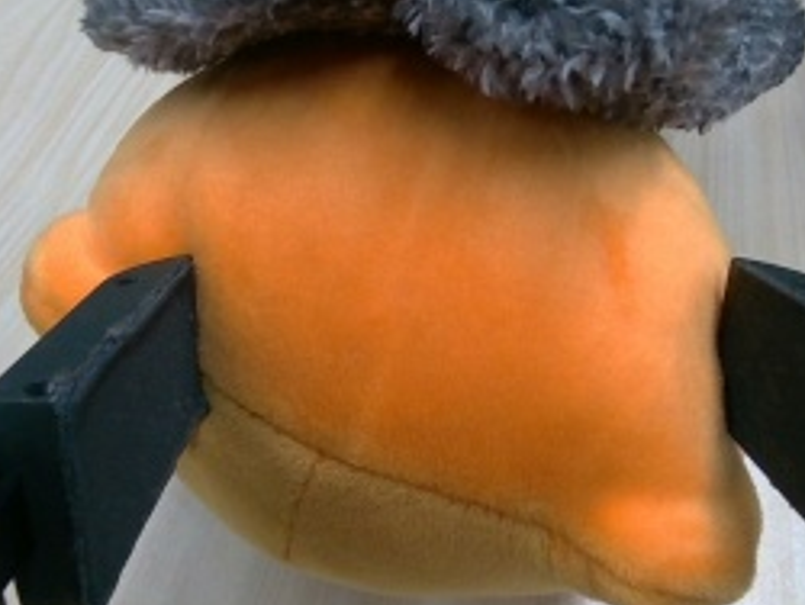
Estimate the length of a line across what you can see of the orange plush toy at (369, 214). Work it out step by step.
Real size: about 8.7 cm
Edge pixels: (93, 190), (722, 246)
Size in pixels = sqrt((722 - 93)^2 + (246 - 190)^2) = 631 px
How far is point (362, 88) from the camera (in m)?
0.09
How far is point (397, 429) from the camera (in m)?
0.08
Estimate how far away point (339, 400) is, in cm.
8.5
